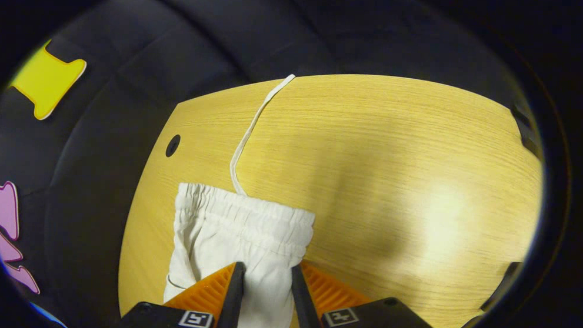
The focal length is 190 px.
Which is the far one, the point at column 399, row 215 or the point at column 188, row 237? -> the point at column 188, row 237
Which is the far one, the point at column 406, row 115 or the point at column 164, row 203? -> the point at column 164, row 203
Which is the far one, the point at column 392, row 85 or the point at column 363, row 178? -> the point at column 392, row 85
